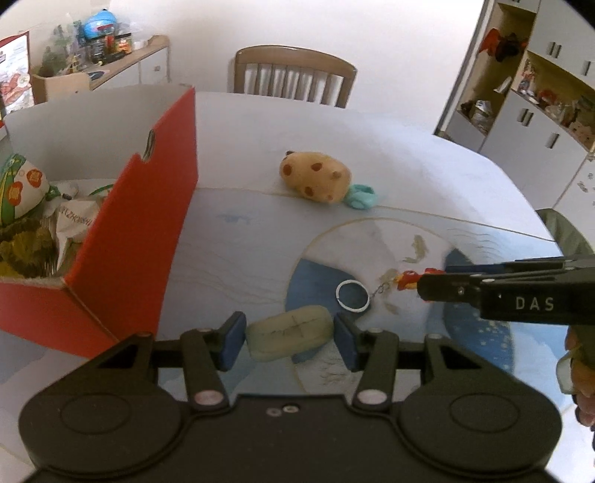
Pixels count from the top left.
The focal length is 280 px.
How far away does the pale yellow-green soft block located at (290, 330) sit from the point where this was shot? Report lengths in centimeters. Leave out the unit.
14.3
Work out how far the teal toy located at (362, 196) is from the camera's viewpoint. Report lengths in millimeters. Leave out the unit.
283
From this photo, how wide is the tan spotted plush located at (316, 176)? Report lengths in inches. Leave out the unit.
1.9
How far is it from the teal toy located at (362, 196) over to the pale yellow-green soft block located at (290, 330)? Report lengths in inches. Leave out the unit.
7.4
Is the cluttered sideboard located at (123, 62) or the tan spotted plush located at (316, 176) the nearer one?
tan spotted plush
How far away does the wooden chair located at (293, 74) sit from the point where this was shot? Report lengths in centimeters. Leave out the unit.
90.9
